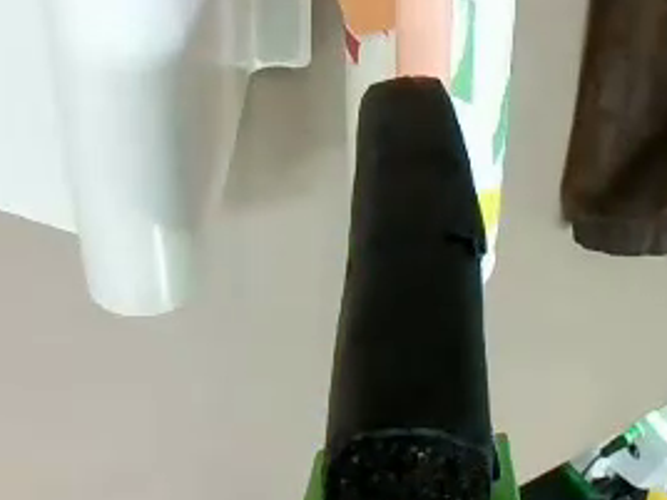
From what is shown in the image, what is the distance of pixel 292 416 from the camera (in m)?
0.40

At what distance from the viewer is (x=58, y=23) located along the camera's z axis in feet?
0.49

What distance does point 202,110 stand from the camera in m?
0.19

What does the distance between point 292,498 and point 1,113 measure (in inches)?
11.99

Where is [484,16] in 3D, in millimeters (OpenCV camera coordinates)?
(35, -55, 202)

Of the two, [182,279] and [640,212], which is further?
[640,212]

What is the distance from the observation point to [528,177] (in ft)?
1.29

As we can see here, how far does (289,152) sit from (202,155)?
0.12 m

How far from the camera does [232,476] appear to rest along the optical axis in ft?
1.33

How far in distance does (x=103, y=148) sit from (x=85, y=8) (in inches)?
1.11

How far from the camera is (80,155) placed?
16.7cm

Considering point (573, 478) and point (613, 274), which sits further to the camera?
point (573, 478)

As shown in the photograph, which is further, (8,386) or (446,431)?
(8,386)

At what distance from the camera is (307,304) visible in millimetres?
362

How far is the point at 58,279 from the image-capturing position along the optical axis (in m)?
0.29

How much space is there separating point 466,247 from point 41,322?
0.661 feet

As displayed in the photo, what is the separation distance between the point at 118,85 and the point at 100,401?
0.670 ft

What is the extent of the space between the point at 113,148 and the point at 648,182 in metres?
0.29

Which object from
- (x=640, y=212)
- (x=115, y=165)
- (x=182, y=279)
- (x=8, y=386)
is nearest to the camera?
(x=115, y=165)

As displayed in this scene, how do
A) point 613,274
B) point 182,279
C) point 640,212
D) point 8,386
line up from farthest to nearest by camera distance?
1. point 613,274
2. point 640,212
3. point 8,386
4. point 182,279

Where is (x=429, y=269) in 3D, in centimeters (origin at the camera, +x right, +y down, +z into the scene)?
(1.4, 0.3, 12.9)

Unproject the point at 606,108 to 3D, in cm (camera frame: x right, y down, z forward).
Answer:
(11.7, -6.1, 37.0)

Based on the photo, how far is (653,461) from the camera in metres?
0.91
